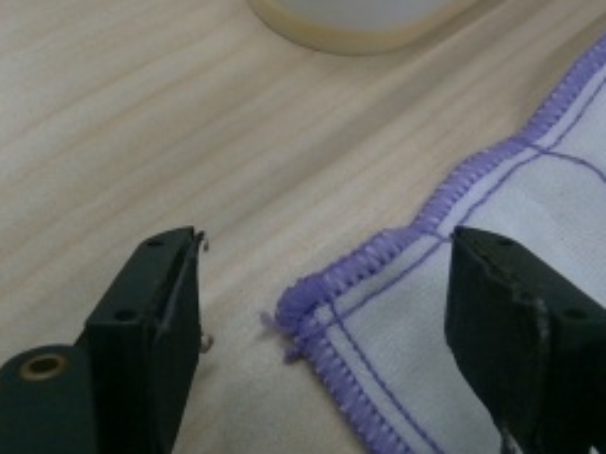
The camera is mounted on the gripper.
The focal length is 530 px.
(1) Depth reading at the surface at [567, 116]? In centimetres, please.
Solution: 15.6
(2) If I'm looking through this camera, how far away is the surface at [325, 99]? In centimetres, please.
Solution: 15.3
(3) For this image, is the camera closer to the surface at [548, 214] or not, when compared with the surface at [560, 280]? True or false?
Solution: False
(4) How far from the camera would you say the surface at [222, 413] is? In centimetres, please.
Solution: 10.8
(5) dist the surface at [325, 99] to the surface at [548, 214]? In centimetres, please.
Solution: 6.7
